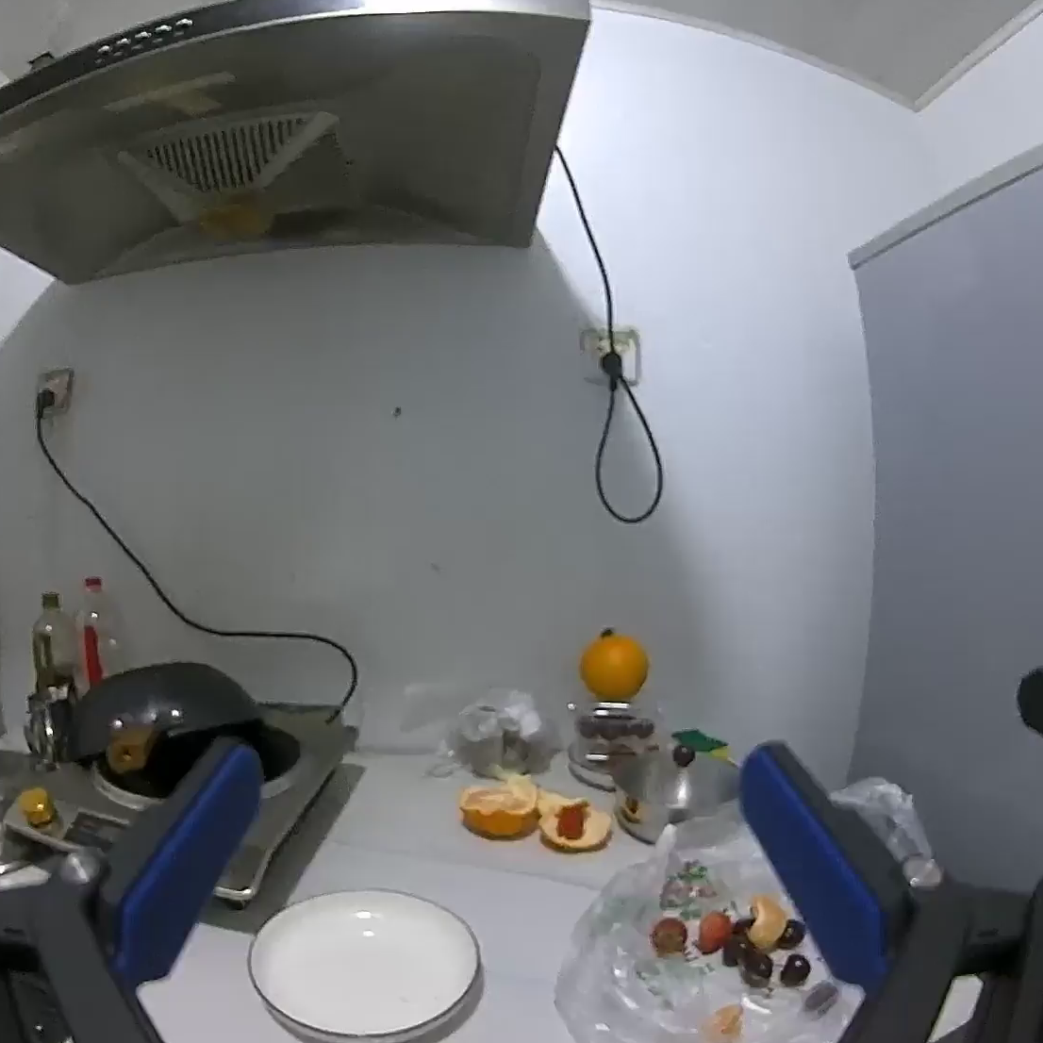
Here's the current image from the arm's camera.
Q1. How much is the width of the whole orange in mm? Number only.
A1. 94

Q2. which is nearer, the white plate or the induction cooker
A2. white plate

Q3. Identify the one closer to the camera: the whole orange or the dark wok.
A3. dark wok

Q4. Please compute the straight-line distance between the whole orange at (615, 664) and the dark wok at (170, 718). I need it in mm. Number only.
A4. 568

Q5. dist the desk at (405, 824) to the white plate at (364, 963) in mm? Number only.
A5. 267

